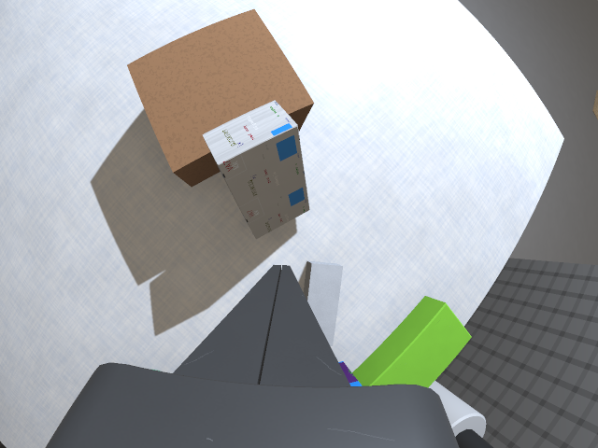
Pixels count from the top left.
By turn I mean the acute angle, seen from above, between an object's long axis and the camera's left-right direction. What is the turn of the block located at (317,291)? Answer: 84 degrees
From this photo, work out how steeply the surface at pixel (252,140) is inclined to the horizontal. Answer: 30 degrees
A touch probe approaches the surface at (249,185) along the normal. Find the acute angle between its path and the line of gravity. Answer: 59 degrees
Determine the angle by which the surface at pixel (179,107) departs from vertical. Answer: 90 degrees
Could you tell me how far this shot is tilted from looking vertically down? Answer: 10 degrees
